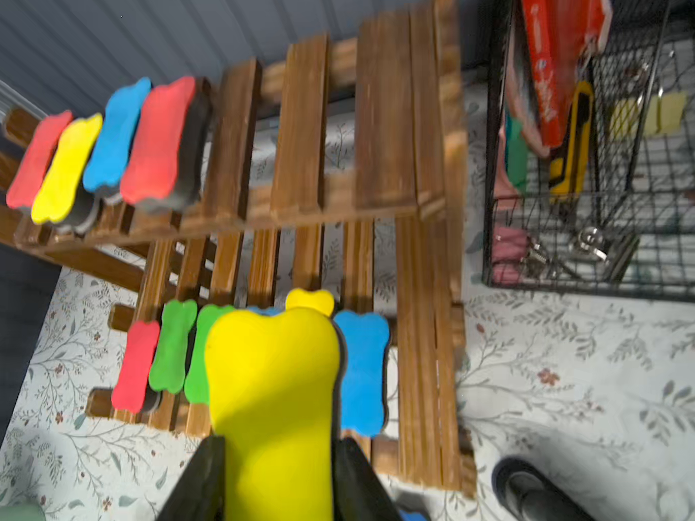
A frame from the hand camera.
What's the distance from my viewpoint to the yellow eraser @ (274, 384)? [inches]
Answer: That's 3.6 inches.
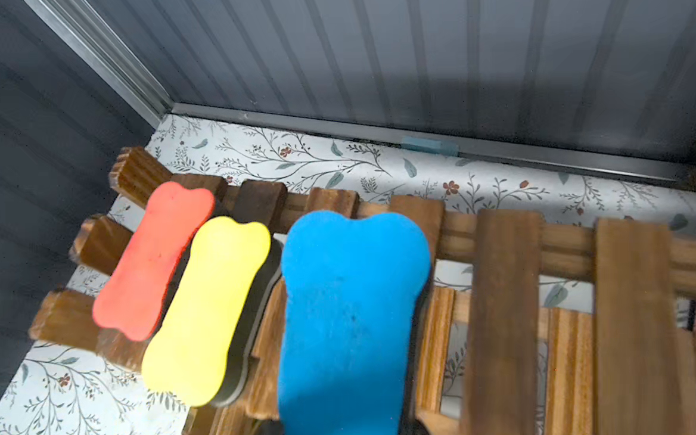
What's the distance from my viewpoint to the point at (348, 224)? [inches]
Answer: That's 4.2 inches.
